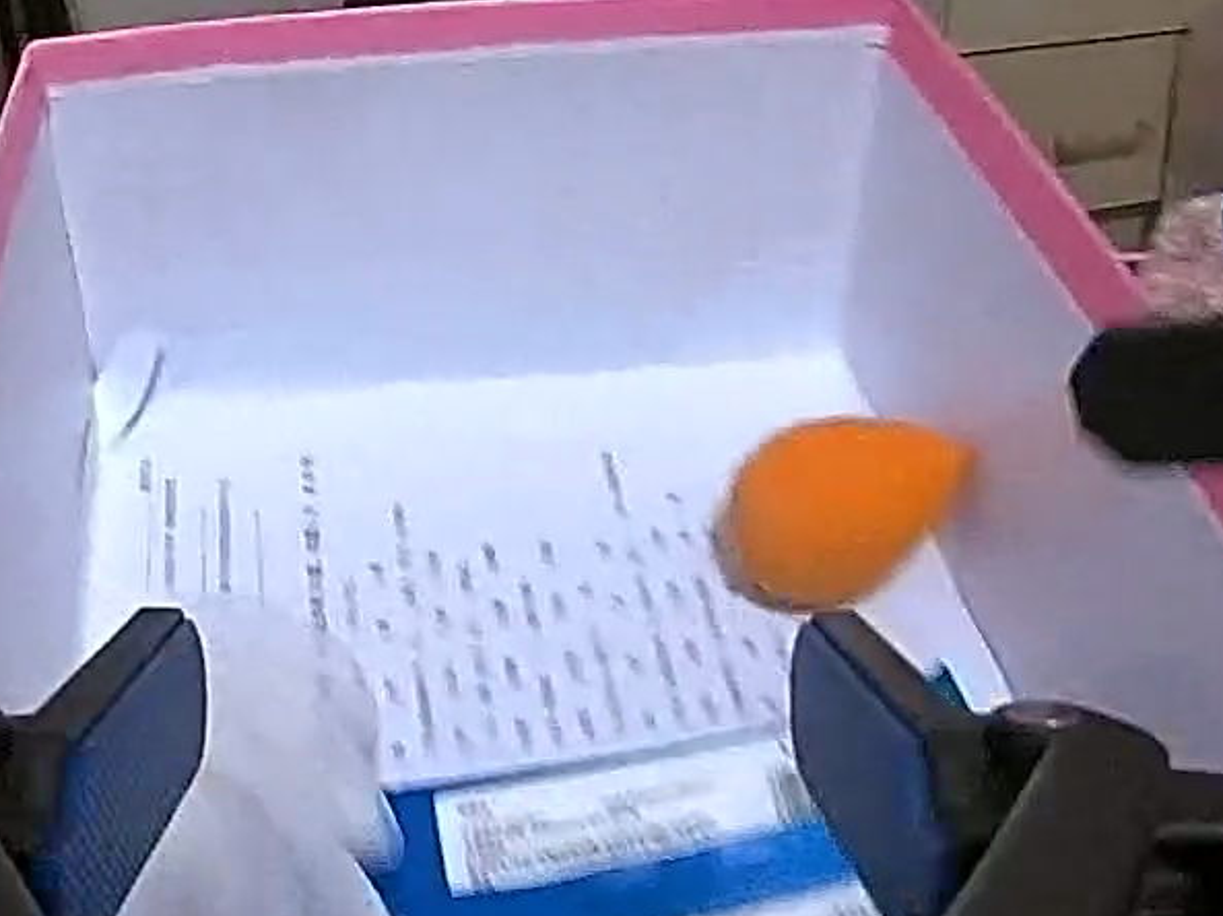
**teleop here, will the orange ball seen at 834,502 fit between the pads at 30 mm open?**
no

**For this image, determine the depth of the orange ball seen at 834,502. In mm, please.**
320

